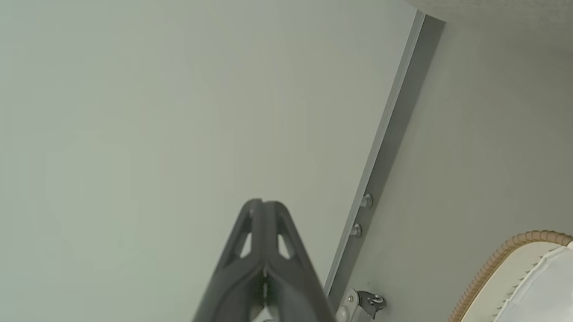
**The spot at (128, 7) vs the basket seen at (484, 279), which is nearer the lens?**
The basket seen at (484, 279).

**Distance from the spot at (68, 175) to the basket seen at (484, 279)?**
0.701 m.

**What is the depth value of the spot at (68, 175)?**
0.673 m.

**In this image, which is closer: the spot at (427, 275) or the spot at (158, 292)?**
The spot at (427, 275).

**Estimate depth: the spot at (465, 122).**
0.670 m.

**What's the range from the camera to the spot at (275, 136)?**
0.746 m.

**What distance is the spot at (396, 166) from the camera at?**
0.852 m.

**So how far is the spot at (128, 7) from the spot at (158, 292)?**
0.640 m.

